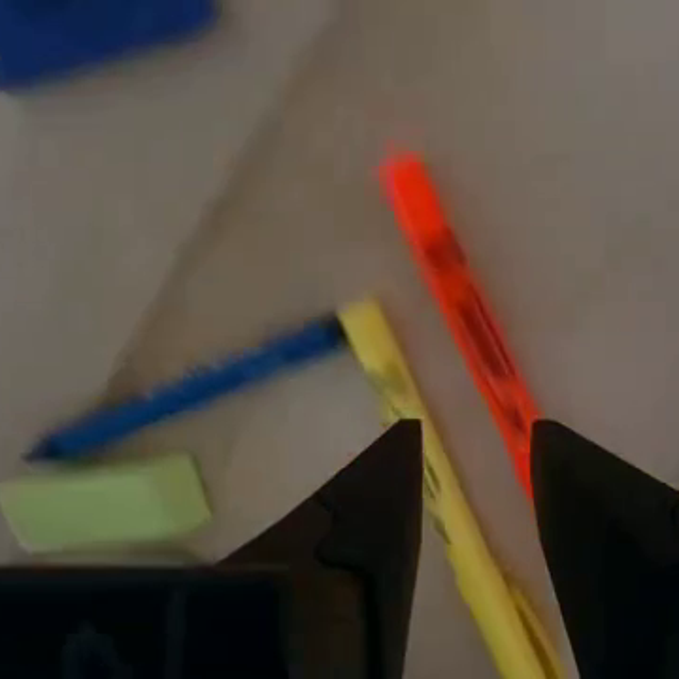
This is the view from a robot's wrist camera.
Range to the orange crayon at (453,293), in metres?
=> 0.131 metres
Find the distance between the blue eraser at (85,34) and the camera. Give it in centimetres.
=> 11.4 centimetres
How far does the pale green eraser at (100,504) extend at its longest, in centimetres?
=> 5.2 centimetres
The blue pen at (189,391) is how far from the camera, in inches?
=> 5.6 inches
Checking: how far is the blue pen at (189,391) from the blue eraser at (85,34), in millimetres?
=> 75 millimetres
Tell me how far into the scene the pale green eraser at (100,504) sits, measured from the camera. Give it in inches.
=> 6.1 inches
